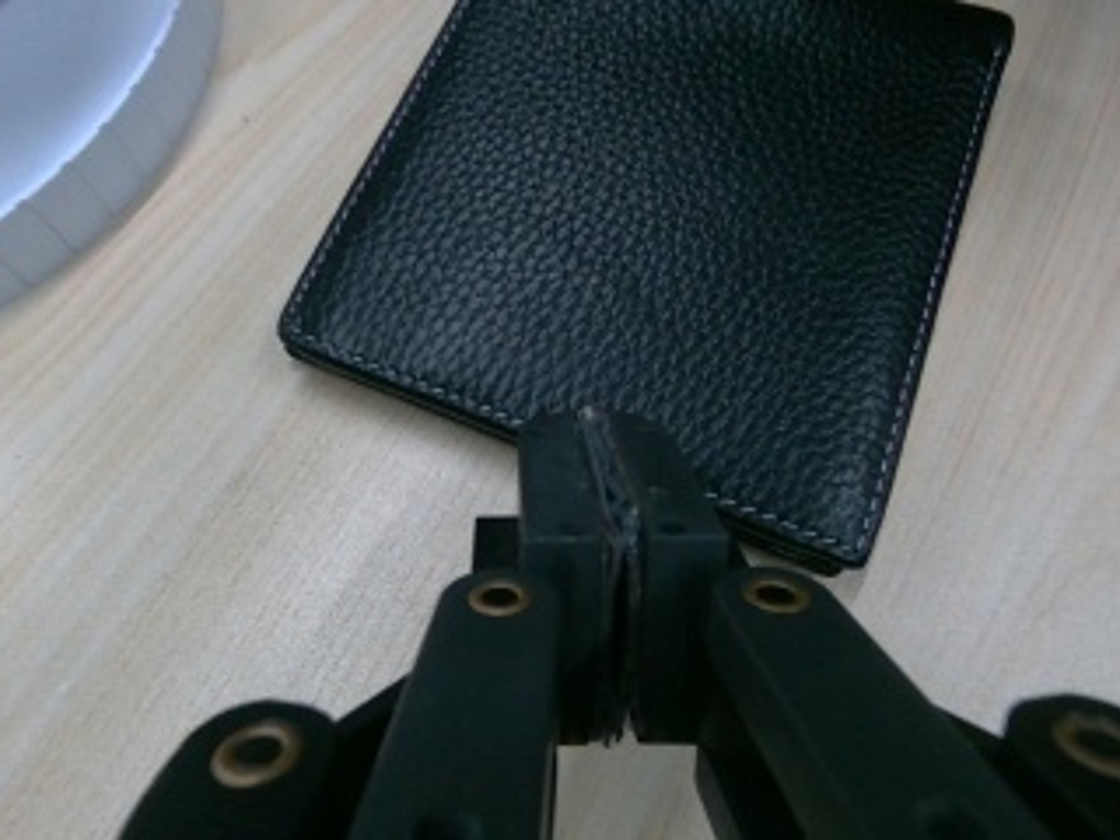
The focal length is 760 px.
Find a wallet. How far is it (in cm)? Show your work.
Location: (645, 229)
Opposite edges: (376, 149), (938, 298)
Span in the image = √((938 − 376)² + (298 − 149)²) = 581 px
True span ≈ 9.7 cm
Depth = focal length × true span ÷ span in the image = 760 × 9.7 ÷ 581 = 12.7 cm
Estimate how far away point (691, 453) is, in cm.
11.3
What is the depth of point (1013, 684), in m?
0.109
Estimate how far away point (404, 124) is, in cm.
13.4
